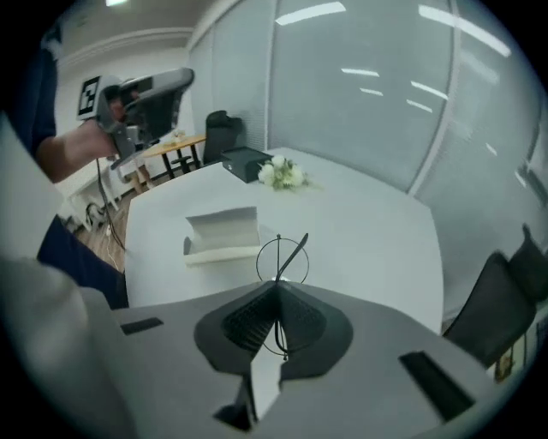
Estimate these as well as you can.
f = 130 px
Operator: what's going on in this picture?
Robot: a fisheye view from a gripper shows a white table in an office-like room, with a few things on it and someone holding another device on the left.
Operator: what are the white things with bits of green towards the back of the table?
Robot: they look like a bunch of white flowers with green leaves.
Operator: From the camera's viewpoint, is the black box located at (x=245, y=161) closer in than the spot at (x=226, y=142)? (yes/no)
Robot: yes
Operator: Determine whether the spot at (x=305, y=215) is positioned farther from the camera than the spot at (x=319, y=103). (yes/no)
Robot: no
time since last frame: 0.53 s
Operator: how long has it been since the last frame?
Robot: 0.53 s
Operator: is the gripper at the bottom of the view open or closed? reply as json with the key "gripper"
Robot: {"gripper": "open"}
